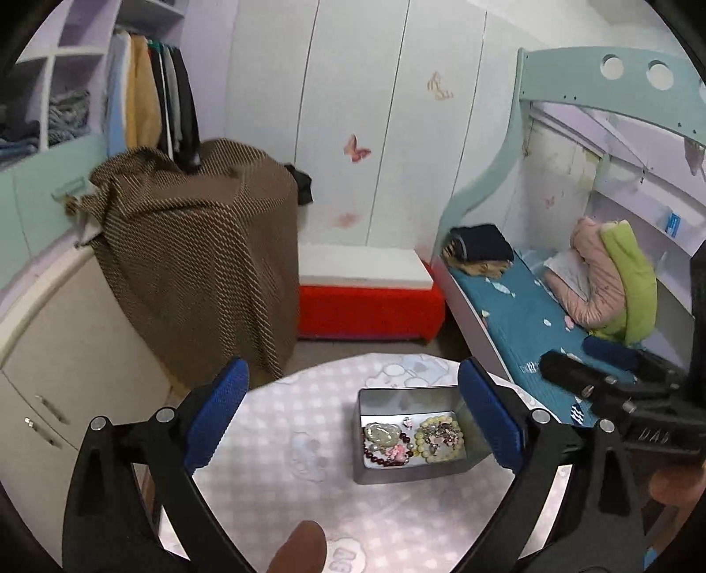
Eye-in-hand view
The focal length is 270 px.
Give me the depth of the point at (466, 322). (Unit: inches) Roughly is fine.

42 inches.

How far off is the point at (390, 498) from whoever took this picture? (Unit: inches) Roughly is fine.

9 inches.

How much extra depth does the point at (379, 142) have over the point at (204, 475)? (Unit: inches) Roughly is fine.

36 inches.

